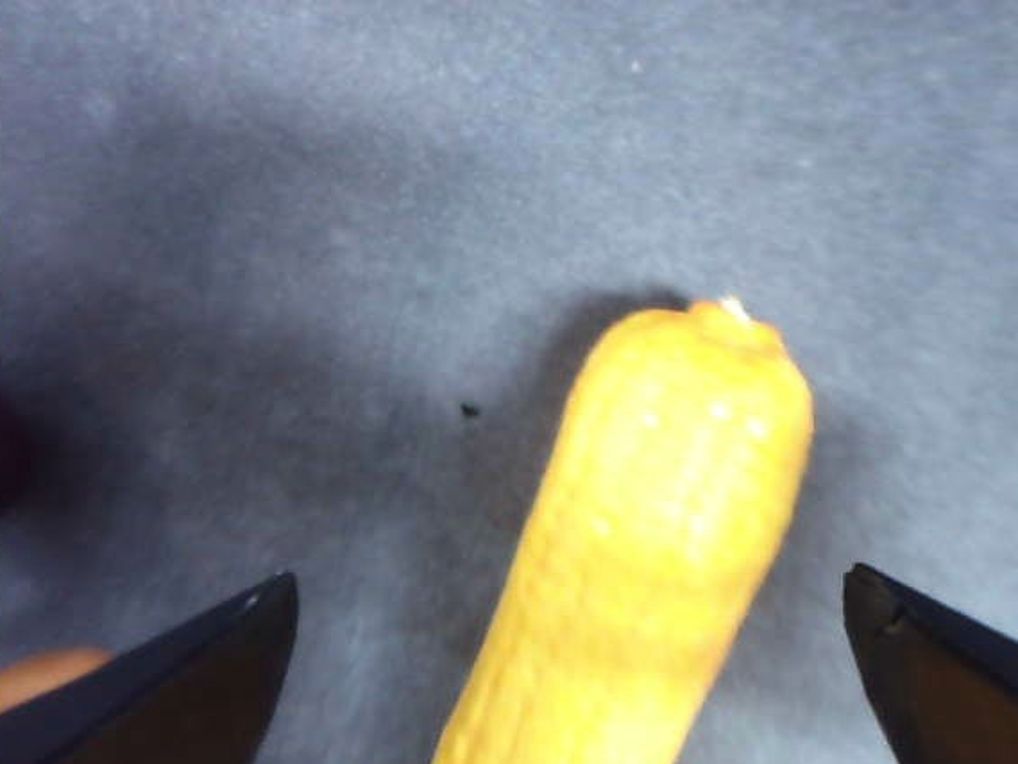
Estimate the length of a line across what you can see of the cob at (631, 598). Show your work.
Physical size ≈ 3.9 cm
Edge pixels: (514, 555), (735, 638)
Size in the image = sqrt((735 - 514)^2 + (638 - 555)^2) = 236 px
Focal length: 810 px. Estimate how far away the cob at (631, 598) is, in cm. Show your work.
Depth = focal length * physical size / size in the image = 810 * 3.9 / 236 = 13.4 cm
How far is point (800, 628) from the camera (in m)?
0.162
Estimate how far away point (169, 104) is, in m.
0.178
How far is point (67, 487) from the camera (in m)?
0.181
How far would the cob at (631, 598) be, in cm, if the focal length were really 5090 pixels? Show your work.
Depth = focal length * physical size / size in the image = 5090 * 3.9 / 236 = 84.1 cm
